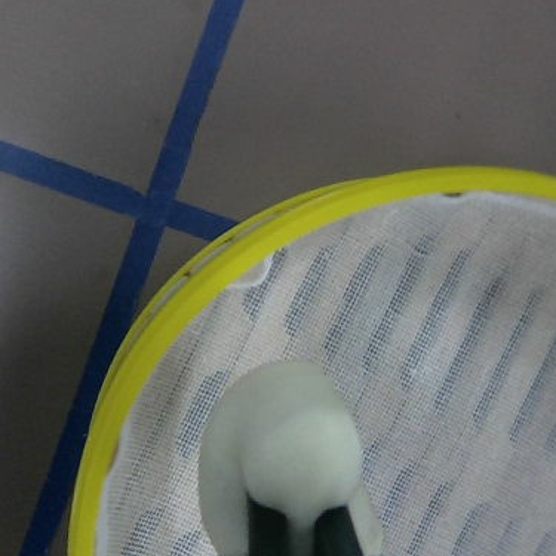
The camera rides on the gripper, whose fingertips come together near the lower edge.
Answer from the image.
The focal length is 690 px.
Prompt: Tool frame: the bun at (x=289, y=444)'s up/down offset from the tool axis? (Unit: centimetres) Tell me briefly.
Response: 2.4 centimetres up in the tool frame.

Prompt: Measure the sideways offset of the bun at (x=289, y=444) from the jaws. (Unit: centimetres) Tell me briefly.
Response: 0.2 centimetres left to line up with the bun at (x=289, y=444).

